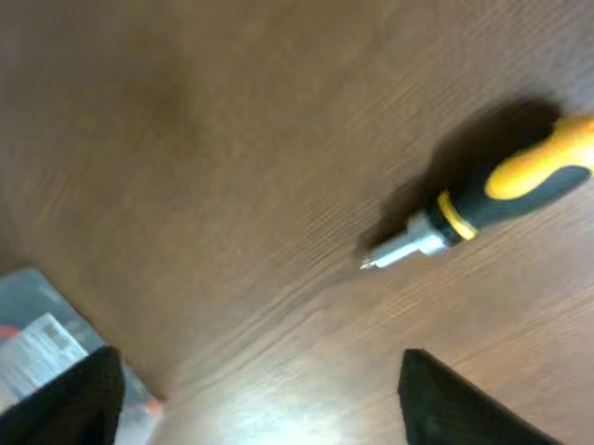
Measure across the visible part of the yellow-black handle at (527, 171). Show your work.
Actual span: about 2.4 cm
Edge pixels: (517, 154), (547, 203)
Span in pixels = sqrt((547 - 517)^2 + (203 - 154)^2) = 57 px
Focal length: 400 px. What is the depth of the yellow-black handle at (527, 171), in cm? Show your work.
Distance from the camera = focal length * actual span / span in pixels = 400 * 2.4 / 57 = 16.8 cm
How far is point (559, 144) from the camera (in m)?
0.154
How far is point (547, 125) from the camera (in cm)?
17.3
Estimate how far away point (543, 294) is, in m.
0.201
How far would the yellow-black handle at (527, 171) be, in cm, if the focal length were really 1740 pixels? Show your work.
Distance from the camera = focal length * actual span / span in pixels = 1740 * 2.4 / 57 = 73.3 cm
